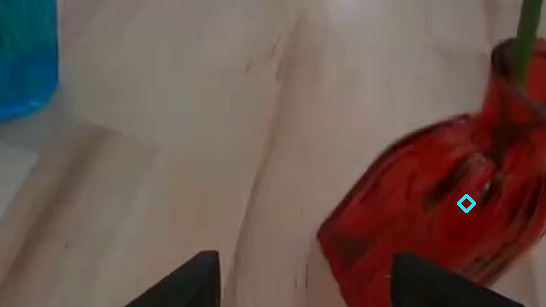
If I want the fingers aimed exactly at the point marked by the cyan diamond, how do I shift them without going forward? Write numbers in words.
right by forty-seven millimetres / up by seven millimetres
